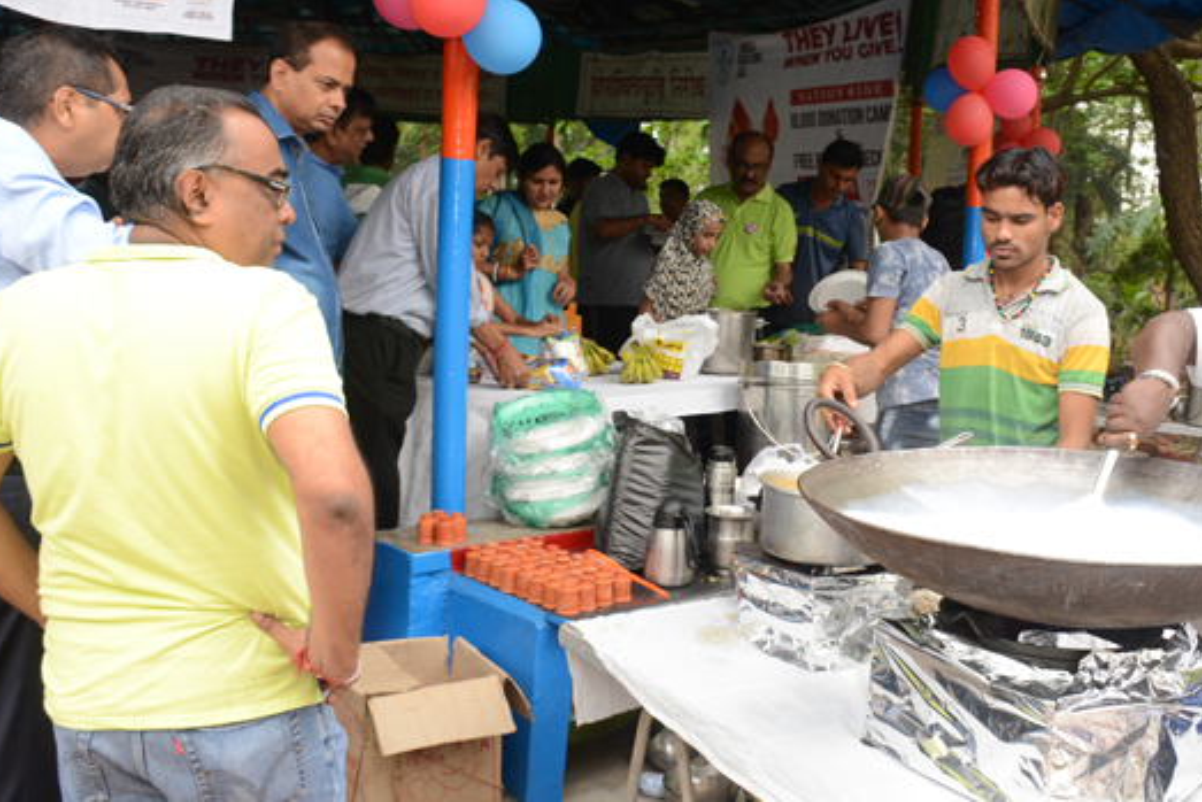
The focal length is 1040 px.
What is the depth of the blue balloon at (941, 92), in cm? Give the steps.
Edge pixels: (927, 74), (951, 104)
Physical size: about 20.1 cm
Apparent size = sqrt((951 - 927)^2 + (104 - 74)^2) = 38 px
Depth = focal length * physical size / apparent size = 1040 * 20.1 / 38 = 550.1 cm
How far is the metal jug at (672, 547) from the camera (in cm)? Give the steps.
Edge pixels: (678, 498), (664, 588)
Physical size: about 27.9 cm
Apparent size = sqrt((678 - 664)^2 + (588 - 498)^2) = 91 px
Depth = focal length * physical size / apparent size = 1040 * 27.9 / 91 = 318.9 cm
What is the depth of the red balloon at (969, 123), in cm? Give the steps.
Edge pixels: (969, 92), (969, 147)
Physical size: about 26.9 cm
Apparent size = 147 - 92 = 55 px
Depth = focal length * physical size / apparent size = 1040 * 26.9 / 55 = 508.7 cm
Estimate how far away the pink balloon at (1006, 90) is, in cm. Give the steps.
Edge pixels: (982, 92), (1038, 92)
Physical size: about 27.6 cm
Apparent size = 1038 - 982 = 56 px
Depth = focal length * physical size / apparent size = 1040 * 27.6 / 56 = 512.6 cm
